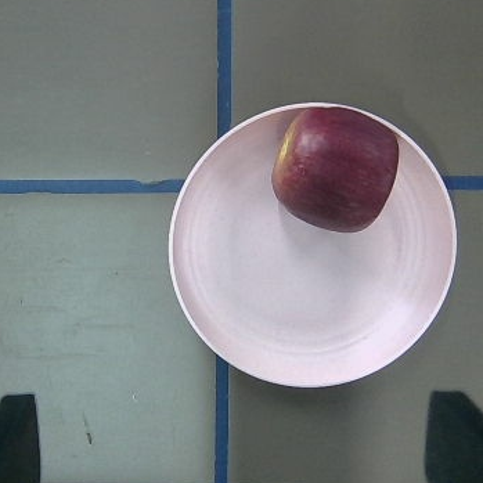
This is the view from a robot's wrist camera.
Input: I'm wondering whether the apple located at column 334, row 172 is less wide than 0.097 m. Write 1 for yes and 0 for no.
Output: 1
